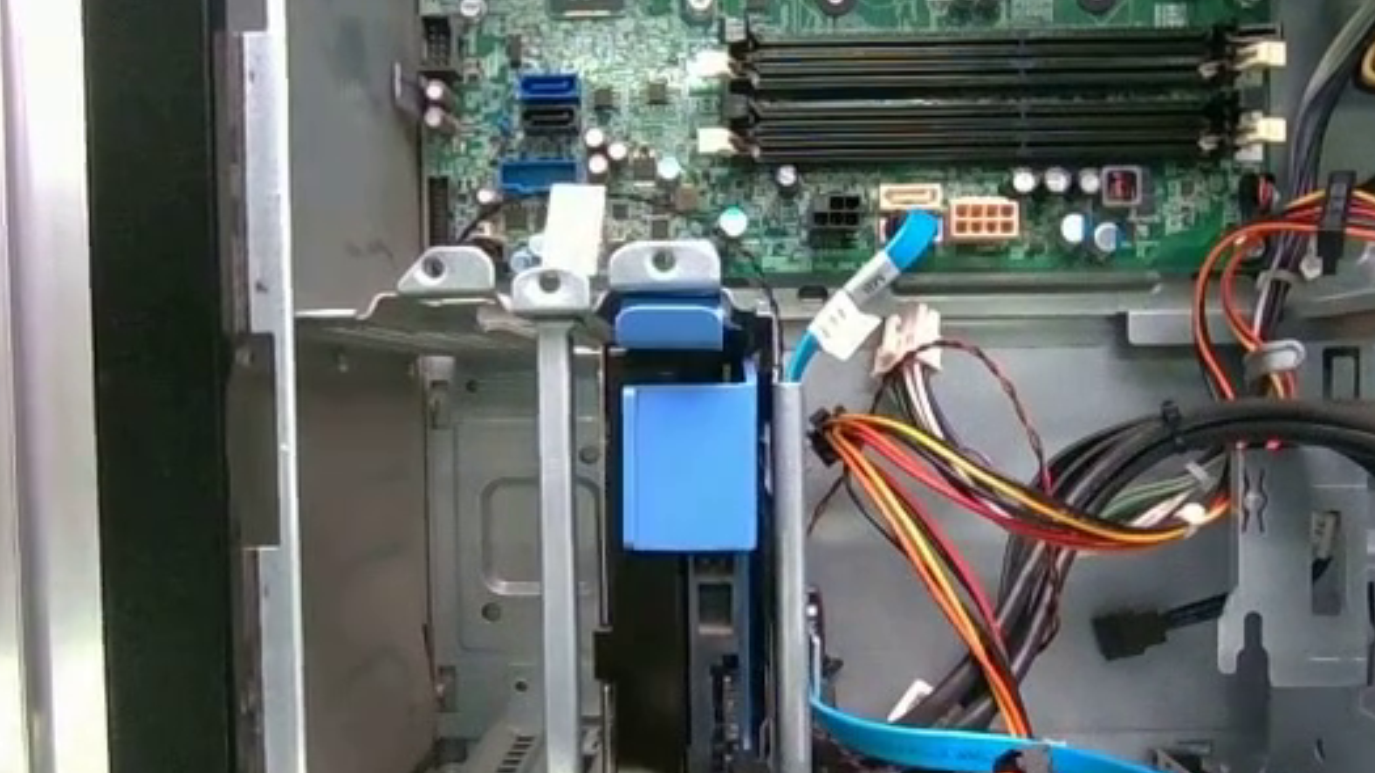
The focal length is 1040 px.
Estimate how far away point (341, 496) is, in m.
0.244
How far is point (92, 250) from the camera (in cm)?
15.0
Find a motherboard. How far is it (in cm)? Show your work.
Location: (792, 14)
Opposite edges: (422, 34), (1266, 34)
Apparent span = 1266 - 422 = 844 px
Actual span ≈ 24.1 cm
Distance from the camera = focal length * actual span / apparent span = 1040 * 24.1 / 844 = 29.7 cm
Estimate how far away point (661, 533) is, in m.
0.165
